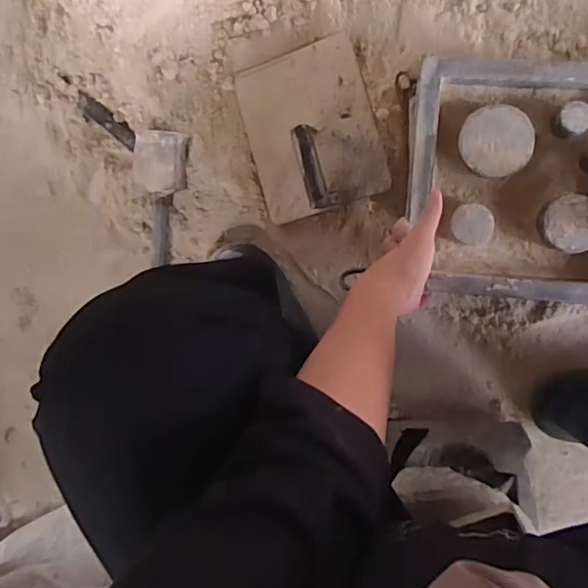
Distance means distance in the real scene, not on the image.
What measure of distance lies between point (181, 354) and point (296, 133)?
365 mm

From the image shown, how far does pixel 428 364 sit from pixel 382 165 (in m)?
0.261

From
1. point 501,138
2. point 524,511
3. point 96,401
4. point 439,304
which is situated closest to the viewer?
point 96,401

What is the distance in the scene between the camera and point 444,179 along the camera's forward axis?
0.561 metres

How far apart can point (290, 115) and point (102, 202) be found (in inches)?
11.30

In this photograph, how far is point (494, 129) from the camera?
1.678ft

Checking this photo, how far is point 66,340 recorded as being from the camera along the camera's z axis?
341 mm

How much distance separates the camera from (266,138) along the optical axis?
0.683 metres

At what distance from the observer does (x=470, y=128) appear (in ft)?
1.696

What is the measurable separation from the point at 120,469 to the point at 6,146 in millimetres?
619

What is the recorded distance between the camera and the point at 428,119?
522mm

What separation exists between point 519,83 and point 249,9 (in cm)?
35.5

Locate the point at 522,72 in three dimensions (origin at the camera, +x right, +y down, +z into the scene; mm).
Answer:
(233, -226, 500)

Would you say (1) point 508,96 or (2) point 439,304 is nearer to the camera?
(1) point 508,96

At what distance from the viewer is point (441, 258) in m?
0.570

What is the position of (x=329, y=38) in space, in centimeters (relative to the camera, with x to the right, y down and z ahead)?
(4.6, -32.0, 62.6)

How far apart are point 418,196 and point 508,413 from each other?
12.67 inches

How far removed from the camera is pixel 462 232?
1.750 feet

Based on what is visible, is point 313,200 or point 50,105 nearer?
point 313,200

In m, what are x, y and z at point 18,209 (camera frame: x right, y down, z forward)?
(-0.380, -0.126, 0.771)

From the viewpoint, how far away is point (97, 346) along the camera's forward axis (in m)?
0.338

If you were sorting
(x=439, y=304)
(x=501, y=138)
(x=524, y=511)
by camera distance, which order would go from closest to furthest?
1. (x=501, y=138)
2. (x=524, y=511)
3. (x=439, y=304)
